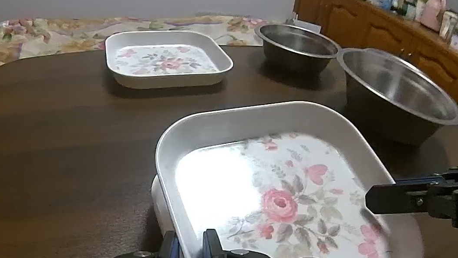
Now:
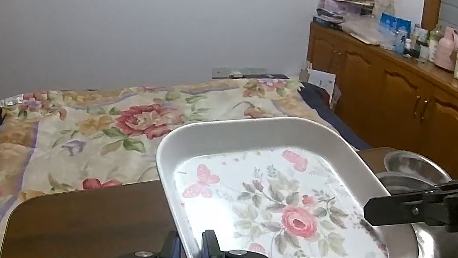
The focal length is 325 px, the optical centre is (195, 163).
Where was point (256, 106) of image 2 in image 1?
[238, 39]
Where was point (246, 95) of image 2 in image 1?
[229, 30]
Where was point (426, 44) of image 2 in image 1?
[414, 5]
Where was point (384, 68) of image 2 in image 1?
[369, 21]
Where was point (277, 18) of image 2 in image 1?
out of view
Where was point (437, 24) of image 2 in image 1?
out of view
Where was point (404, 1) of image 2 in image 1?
out of view
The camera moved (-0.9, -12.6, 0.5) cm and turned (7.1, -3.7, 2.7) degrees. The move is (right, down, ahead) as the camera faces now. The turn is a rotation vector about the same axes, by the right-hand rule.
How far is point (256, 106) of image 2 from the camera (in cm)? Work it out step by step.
Same point in image 1: (238, 39)
Lens distortion: too large to triangulate
Depth ≈ 128.1 cm
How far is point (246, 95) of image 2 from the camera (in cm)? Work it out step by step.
Same point in image 1: (229, 30)
Lens distortion: too large to triangulate
Depth ≈ 136.2 cm
